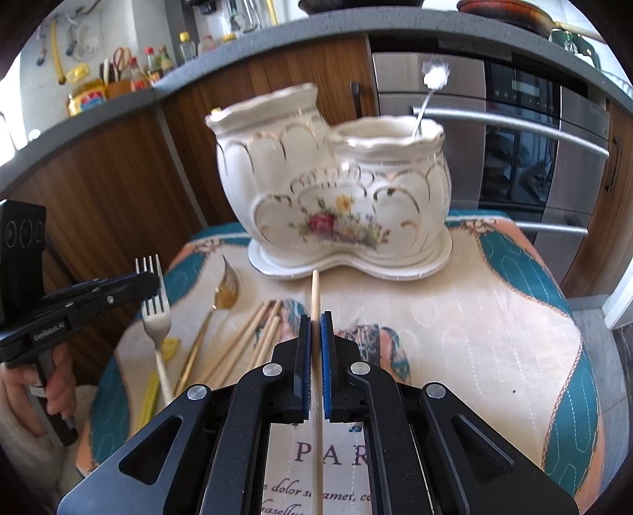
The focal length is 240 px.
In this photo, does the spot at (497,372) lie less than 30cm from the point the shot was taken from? Yes
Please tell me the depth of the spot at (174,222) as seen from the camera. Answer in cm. 51.2cm
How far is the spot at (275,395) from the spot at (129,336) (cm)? 22.5cm
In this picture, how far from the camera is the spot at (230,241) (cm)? 28.3cm
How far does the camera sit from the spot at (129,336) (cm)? 19.3cm
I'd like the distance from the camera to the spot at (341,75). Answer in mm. 323mm
